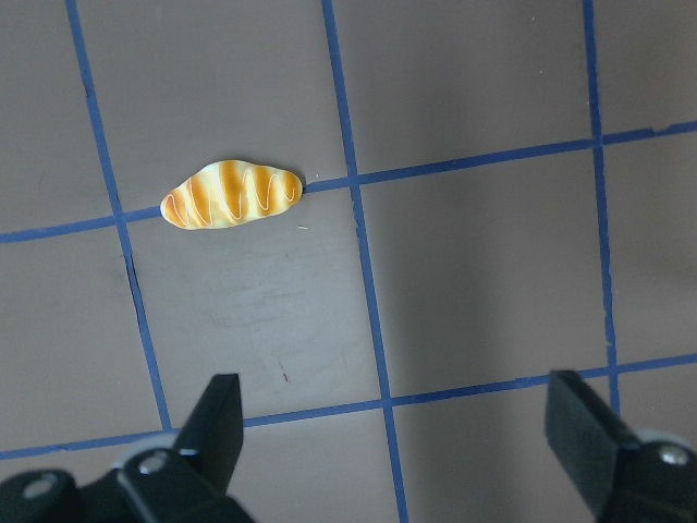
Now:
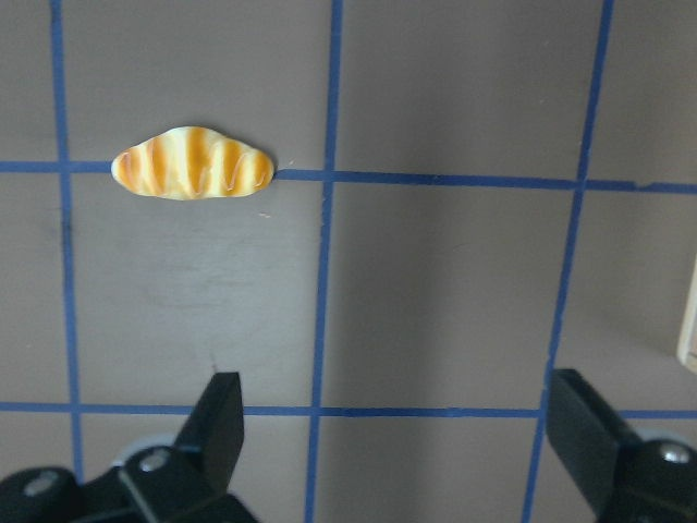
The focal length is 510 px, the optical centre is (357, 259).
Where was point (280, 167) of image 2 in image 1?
[307, 181]
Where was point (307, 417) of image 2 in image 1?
[380, 410]
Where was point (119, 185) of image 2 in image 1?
[169, 225]
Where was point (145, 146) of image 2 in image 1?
[185, 185]
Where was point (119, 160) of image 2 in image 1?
[165, 202]
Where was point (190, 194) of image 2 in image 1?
[232, 220]
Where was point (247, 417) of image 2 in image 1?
[321, 419]
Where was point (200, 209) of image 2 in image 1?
[244, 233]
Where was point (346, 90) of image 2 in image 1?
[356, 98]
